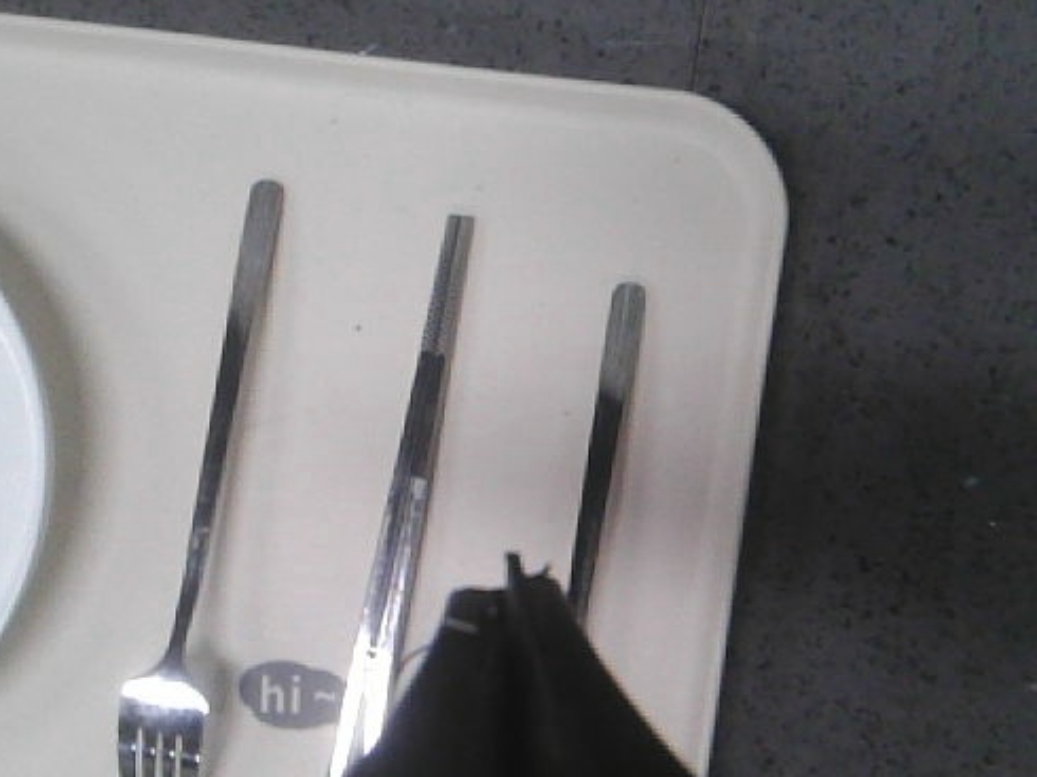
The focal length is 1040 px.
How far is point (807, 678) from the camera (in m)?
0.28
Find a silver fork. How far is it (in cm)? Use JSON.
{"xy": [161, 712], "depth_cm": 28.3}
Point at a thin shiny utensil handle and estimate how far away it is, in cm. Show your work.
Location: (265, 202)
Opposite edges: (179, 654), (270, 180)
Apparent size = √((270 − 179)² + (654 − 180)²) = 483 px
Real size ≈ 13.6 cm
Depth = focal length × real size / apparent size = 1040 × 13.6 / 483 = 29.3 cm
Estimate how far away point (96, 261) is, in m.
0.31
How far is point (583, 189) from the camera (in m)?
0.29
